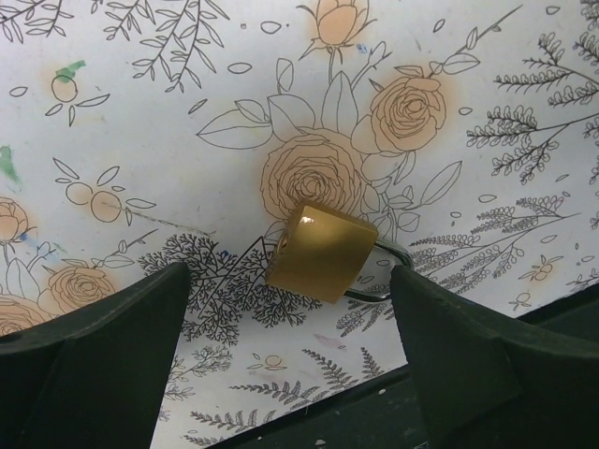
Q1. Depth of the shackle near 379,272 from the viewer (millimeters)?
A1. 157

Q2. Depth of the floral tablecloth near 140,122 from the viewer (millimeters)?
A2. 123

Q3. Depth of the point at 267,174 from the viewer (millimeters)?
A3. 134

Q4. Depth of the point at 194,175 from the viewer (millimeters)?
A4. 133

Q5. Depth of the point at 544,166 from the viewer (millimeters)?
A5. 138

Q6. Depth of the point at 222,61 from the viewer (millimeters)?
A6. 116

